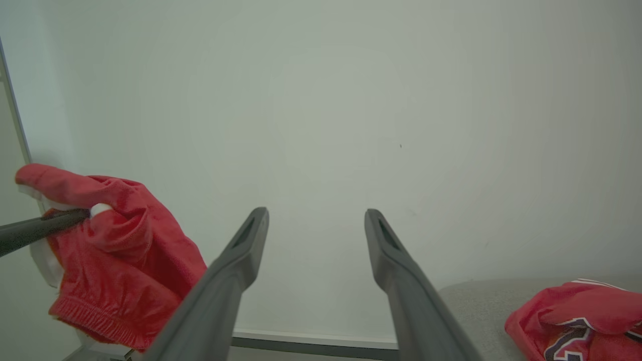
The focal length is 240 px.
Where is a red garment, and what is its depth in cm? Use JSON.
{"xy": [128, 256], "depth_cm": 20.3}
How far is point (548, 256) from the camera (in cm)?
52.5
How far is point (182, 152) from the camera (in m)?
0.680
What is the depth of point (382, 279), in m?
0.085
